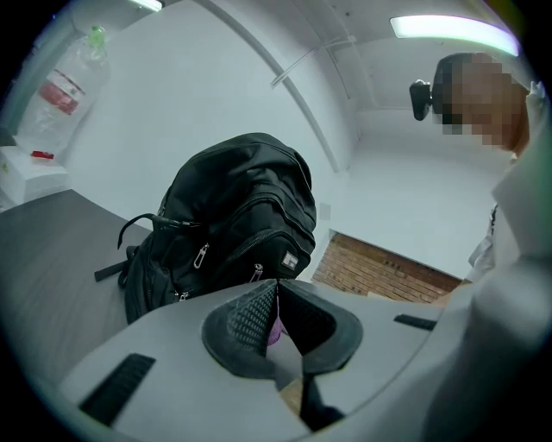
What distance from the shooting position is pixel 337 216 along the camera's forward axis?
154.9 centimetres

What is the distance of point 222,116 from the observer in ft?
2.00

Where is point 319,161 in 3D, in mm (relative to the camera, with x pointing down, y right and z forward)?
(-606, 471, 1310)

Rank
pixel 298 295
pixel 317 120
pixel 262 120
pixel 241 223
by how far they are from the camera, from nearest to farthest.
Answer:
pixel 298 295, pixel 241 223, pixel 262 120, pixel 317 120

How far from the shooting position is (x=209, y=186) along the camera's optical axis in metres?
0.19

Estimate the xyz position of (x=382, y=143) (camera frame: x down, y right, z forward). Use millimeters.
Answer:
(-1106, 1586, 1466)

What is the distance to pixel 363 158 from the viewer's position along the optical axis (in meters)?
1.59

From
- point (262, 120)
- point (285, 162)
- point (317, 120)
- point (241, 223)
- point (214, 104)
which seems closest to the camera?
point (241, 223)

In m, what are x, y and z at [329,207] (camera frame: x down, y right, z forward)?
(-0.125, 0.651, 1.532)

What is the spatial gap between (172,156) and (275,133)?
0.70 m

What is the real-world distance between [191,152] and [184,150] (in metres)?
0.04

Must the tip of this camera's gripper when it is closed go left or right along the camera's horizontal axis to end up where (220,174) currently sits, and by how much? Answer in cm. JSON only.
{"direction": "left", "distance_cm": 9.3}

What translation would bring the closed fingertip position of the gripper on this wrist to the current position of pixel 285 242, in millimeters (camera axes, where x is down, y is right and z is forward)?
(-15, 6, 90)

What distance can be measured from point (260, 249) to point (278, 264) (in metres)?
0.05

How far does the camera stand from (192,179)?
0.18m

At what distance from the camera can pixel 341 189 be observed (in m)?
1.61

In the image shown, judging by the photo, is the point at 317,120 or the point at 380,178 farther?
the point at 380,178

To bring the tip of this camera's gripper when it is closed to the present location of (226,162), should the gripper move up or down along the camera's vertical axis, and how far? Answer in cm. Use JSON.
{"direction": "up", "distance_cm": 13.7}

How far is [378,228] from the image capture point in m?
1.21

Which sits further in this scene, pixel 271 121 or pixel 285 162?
pixel 271 121

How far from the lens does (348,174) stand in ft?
5.43

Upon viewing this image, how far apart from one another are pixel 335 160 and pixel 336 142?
220 mm

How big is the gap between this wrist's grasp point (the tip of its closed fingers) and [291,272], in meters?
0.14

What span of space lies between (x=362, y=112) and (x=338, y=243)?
1937 mm

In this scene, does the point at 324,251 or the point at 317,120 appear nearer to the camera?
the point at 317,120

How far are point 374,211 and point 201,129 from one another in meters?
1.74

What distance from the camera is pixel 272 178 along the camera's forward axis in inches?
8.05
